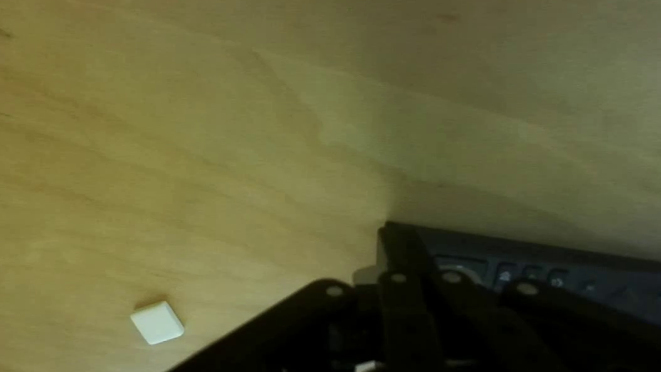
Prompt: Camera-to-spot at pixel (x=345, y=274) range? Use centimetres. Tell me briefly.
Response: 20.0 cm or so.

Prompt: Say whether the spot at pixel (x=574, y=137) sits closer to the lens than the spot at pixel (x=221, y=324) does. Answer yes or no.
Response: yes

Prompt: what's the real distance the spot at pixel (x=364, y=261) to the spot at pixel (x=214, y=216)
Use centimetres. Tell me briefly.
Response: 6.7 cm

